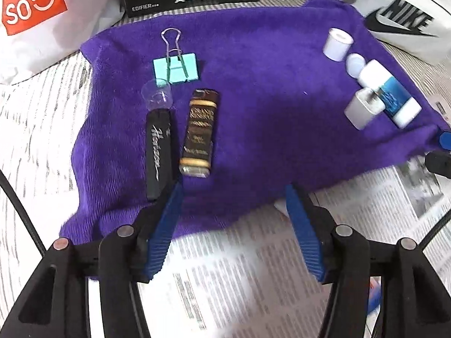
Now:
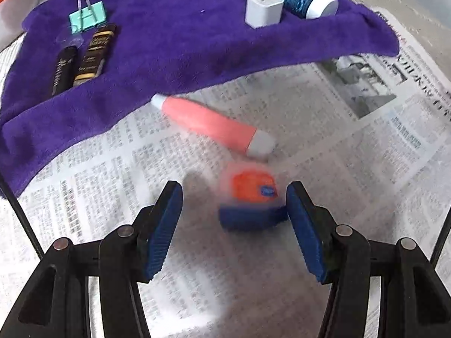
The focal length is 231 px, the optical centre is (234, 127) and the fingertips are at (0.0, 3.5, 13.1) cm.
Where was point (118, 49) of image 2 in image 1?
[223, 126]
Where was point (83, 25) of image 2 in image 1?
[171, 78]
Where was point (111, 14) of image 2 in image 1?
[202, 70]
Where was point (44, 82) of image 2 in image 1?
[133, 150]
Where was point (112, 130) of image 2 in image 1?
[232, 226]
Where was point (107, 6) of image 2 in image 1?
[199, 60]
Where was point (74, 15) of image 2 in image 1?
[160, 62]
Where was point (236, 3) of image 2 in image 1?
[334, 87]
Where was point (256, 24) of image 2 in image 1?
[359, 125]
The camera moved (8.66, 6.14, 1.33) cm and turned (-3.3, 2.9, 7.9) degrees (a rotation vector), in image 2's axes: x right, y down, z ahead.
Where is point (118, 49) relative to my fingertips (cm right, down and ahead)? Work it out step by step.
Same point in image 1: (223, 126)
Lens distortion: too large to triangulate
Estimated depth ≈ 18.3 cm
Right of the camera ≈ -10.6 cm
Down from the camera ≈ -7.1 cm
From the fingertips = (right, down, depth) - fingertips = (-10.6, -7.1, 18.3) - (0.0, 3.5, 13.1) = (-10.6, -10.6, 5.2) cm
Would closing now pinch that exact spot? no
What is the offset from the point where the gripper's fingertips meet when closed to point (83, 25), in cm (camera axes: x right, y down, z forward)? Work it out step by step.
Same point in image 1: (171, 78)
Lens distortion: too large to triangulate
Estimated depth ≈ 19.6 cm
Right of the camera ≈ -16.6 cm
Down from the camera ≈ -11.2 cm
From the fingertips = (right, down, depth) - fingertips = (-16.6, -11.2, 19.6) - (0.0, 3.5, 13.1) = (-16.6, -14.7, 6.5) cm
Would closing now pinch that exact spot? no
